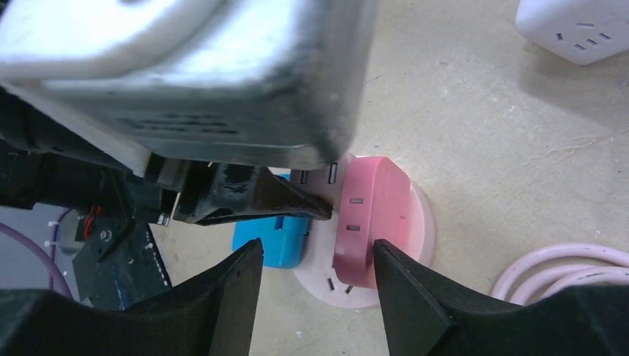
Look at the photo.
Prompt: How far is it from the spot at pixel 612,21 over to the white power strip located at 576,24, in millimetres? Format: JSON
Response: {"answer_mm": 14}

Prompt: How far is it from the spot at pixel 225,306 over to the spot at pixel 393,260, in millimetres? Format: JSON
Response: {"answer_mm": 54}

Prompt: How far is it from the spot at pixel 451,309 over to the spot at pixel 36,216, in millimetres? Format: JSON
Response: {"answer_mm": 616}

